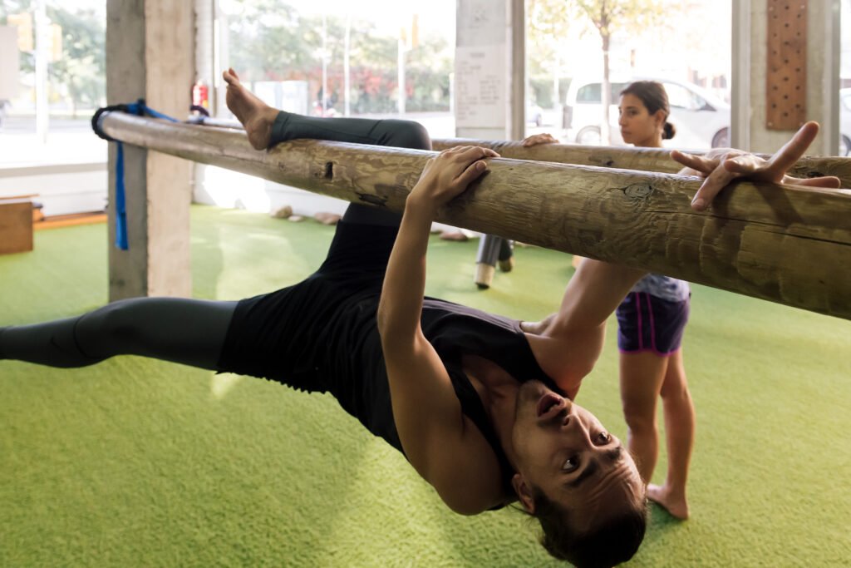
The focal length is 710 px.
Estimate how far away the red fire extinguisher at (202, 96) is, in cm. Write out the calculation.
Edge pixels: (201, 79), (201, 106)
True size ≈ 31.0 cm
Size in pixels = 106 - 79 = 27 px
Depth = focal length * true size / size in pixels = 710 * 31.0 / 27 = 815.2 cm
